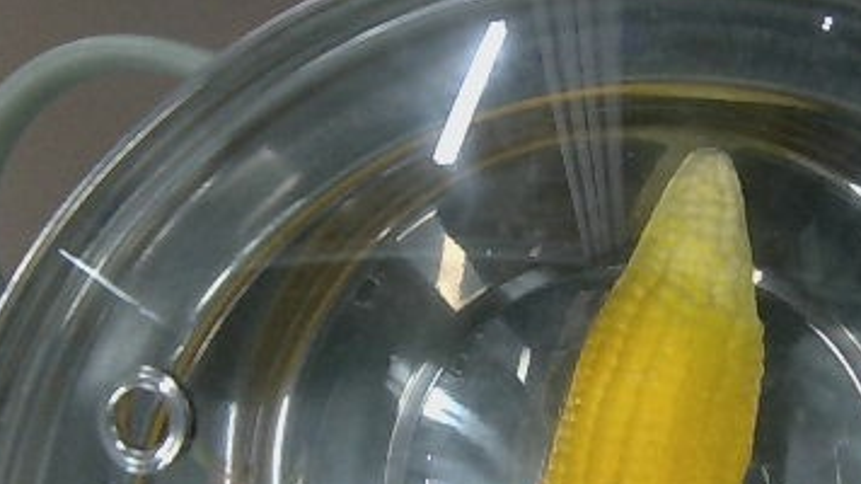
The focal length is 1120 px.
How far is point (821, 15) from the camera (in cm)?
19.0
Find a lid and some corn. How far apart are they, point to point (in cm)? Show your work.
Lid: at (259, 402), depth ~ 23.4 cm
Corn: at (654, 444), depth ~ 23.7 cm
Difference across the image ~ 8.3 cm
Depth difference = 23.7 - 23.4 = 0.3 cm
Straight-line distance = sqrt(difference across the image**2 + depth difference**2) = sqrt(8.3**2 + 0.3**2) = 8.3 cm
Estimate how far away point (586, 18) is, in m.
0.19
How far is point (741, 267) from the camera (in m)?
0.24
